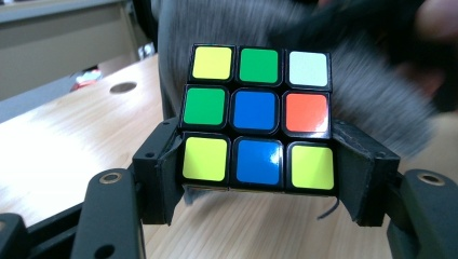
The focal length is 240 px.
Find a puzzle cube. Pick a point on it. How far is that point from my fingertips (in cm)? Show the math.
Where the fingertips would meet: pixel (249, 133), depth: about 11.2 cm
Puzzle cube: pixel (258, 117), depth: about 8.9 cm
Ahead = object depth - fingertip depth = 8.9 - 11.2 = -2.3 cm
Right of the fingertips: about 0.1 cm
Down from the fingertips: about -0.7 cm
Total distance = sqrt(ahead^2 + right^2 + down^2) = sqrt((-2.3)^2 + 0.1^2 + (-0.7)^2) = 2.4 cm
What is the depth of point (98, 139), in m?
0.310
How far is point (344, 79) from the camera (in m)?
0.133
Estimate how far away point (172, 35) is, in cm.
13.9
